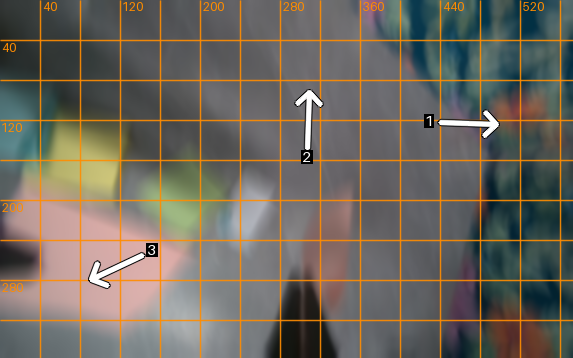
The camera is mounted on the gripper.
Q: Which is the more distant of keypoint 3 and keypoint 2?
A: Keypoint 2, I'd say.
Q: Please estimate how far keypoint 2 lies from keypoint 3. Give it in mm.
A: It's about 360 millimetres.
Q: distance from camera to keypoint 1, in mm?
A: Close to 465 millimetres.
